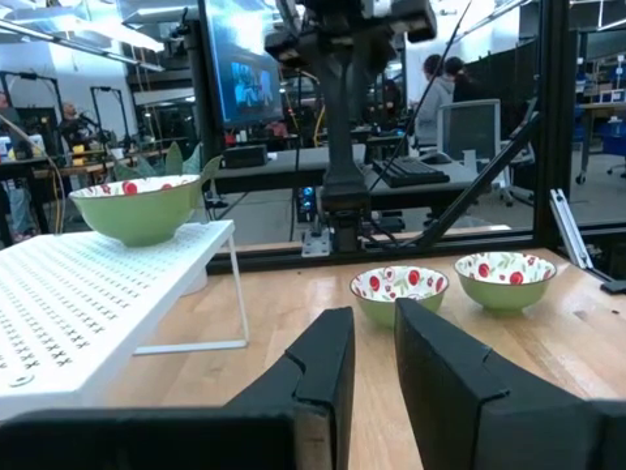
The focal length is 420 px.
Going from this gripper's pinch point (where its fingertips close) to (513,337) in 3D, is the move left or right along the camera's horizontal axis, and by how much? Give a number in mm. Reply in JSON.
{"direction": "right", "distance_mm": 208}

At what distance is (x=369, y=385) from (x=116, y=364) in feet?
0.851

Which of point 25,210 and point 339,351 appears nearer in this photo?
point 339,351

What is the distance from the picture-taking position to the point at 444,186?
972 mm

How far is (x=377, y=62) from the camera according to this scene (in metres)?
0.452

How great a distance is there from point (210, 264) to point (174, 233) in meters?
0.387

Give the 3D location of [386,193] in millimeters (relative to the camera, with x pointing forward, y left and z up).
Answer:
(968, -170, 94)

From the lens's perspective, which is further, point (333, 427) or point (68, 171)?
point (68, 171)

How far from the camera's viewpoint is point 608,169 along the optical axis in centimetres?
420.4

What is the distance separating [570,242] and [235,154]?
904 millimetres

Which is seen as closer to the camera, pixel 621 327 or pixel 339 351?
pixel 339 351

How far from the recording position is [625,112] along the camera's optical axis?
4.027 meters

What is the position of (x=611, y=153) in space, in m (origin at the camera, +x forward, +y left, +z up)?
(4.171, -3.041, 0.832)

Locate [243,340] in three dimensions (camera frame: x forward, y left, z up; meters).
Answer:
(0.524, 0.086, -0.130)

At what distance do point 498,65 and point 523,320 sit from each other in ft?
9.367

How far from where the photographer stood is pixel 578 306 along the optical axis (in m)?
0.512

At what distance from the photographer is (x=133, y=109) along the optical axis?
14.894ft

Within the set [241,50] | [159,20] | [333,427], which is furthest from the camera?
[159,20]

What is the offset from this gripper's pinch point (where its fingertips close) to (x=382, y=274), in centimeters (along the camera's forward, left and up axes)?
(44.8, -7.8, -3.3)

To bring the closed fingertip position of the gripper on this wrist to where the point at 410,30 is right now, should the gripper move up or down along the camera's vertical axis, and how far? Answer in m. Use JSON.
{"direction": "up", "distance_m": 0.225}

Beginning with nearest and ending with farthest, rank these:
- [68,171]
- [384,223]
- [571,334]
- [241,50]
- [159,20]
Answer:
1. [571,334]
2. [384,223]
3. [241,50]
4. [68,171]
5. [159,20]

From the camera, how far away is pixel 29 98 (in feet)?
13.720

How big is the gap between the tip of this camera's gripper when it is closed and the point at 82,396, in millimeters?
141

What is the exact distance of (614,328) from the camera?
0.454m

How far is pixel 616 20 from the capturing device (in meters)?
4.147

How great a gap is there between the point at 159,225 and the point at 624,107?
4658 millimetres

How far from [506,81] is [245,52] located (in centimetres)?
228.0
